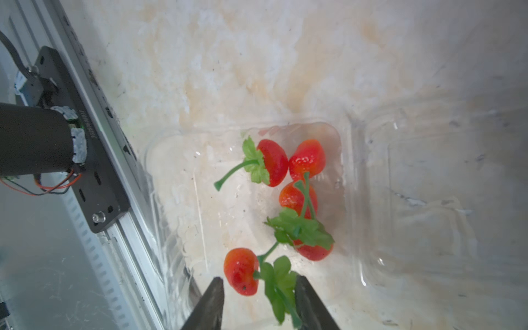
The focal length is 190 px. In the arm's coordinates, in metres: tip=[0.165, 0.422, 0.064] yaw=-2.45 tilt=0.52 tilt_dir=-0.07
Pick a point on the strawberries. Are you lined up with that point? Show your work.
Strawberries: at (273, 162)
Where the gripper would land: (265, 272)
Error right in the picture ≈ -0.003 m
Error up in the picture ≈ 0.053 m
Picture right, in the arm's axes = (cos(yaw), sin(yaw)) = (cos(-2.45), sin(-2.45)) = (-0.770, -0.638)
Picture up, in the arm's axes = (-sin(yaw), cos(yaw)) = (0.638, -0.770)
Move = error right × picture right + error up × picture up = -0.003 × (-0.770, -0.638) + 0.053 × (0.638, -0.770) = (0.036, -0.039) m
New position = tip + move = (0.165, 0.422) + (0.036, -0.039) = (0.201, 0.383) m
Length of the move = √(0.036² + (-0.039)²) = 0.053 m
Lined up (within 0.02 m)? 0.053 ≥ 0.02, so no
